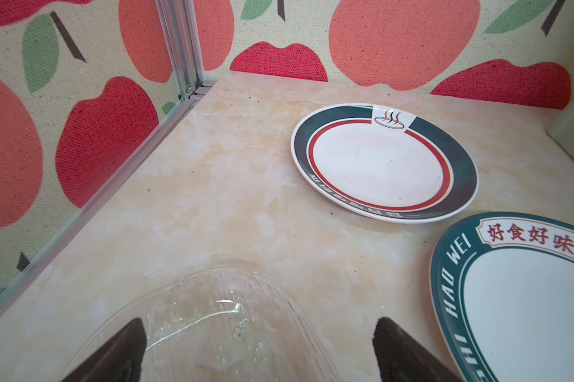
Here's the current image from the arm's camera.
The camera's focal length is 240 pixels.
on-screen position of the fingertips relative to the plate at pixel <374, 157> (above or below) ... below
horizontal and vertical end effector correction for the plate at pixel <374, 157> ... right by 13.4 cm; up by 0.3 cm
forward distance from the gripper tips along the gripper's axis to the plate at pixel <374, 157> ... 19.5 cm
